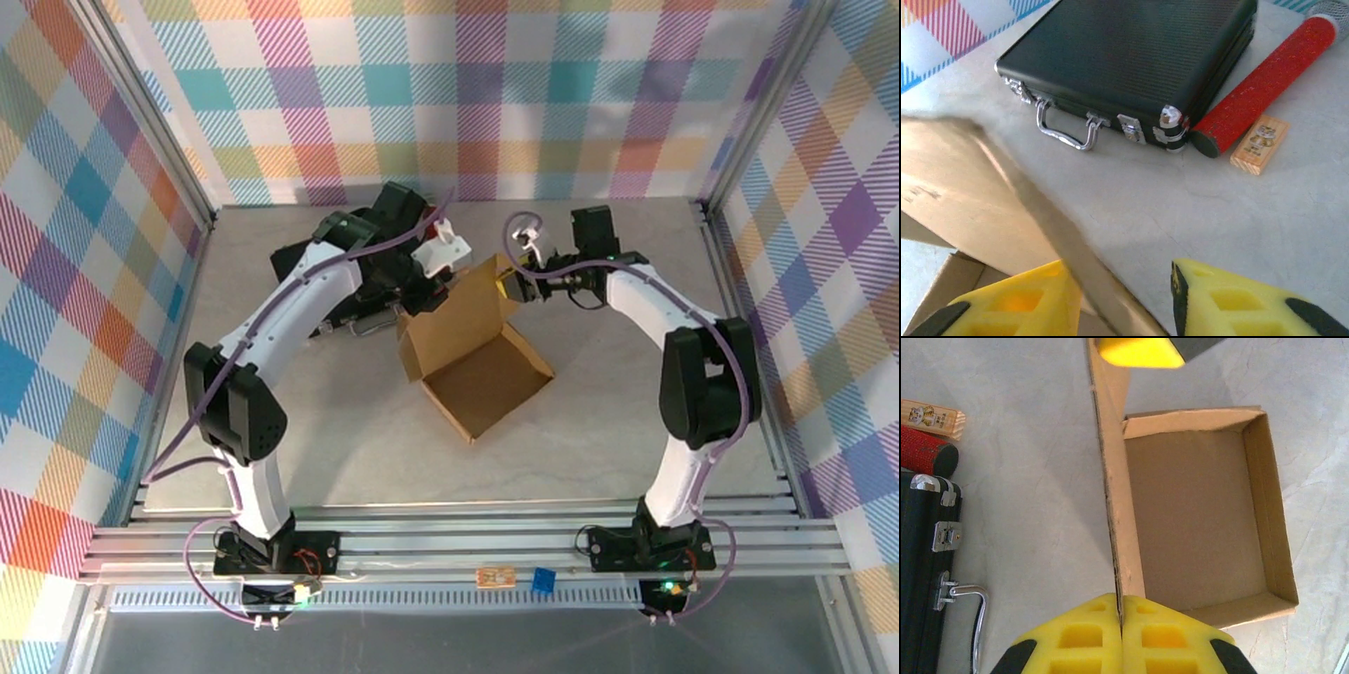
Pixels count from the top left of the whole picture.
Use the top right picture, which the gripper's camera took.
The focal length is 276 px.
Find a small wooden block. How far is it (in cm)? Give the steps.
Location: (1259, 143)
Edges: (1242, 169), (1276, 118)
Span in pixels = √((1276 − 1242)² + (169 − 118)²) = 61 px
True span ≈ 6.3 cm
Distance = focal length × true span / span in pixels = 276 × 6.3 / 61 = 28.5 cm
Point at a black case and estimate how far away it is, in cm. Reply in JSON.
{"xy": [1132, 57], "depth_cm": 30.4}
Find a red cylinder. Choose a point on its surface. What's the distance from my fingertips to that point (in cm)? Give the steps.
Where the fingertips would meet: pixel (1126, 272), depth ≈ 9.3 cm
Red cylinder: pixel (1265, 84), depth ≈ 27.1 cm
Ahead = object depth − fingertip depth = 27.1 − 9.3 = 17.8 cm
Right of the fingertips ≈ 14.1 cm
Down from the fingertips ≈ -11.9 cm
Distance = √(ahead² + right² + down²) = √(17.8² + 14.1² + (-11.9)²) = 25.6 cm
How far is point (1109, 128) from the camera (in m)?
0.35
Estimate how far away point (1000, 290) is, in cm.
7.0
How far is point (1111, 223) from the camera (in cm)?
27.9
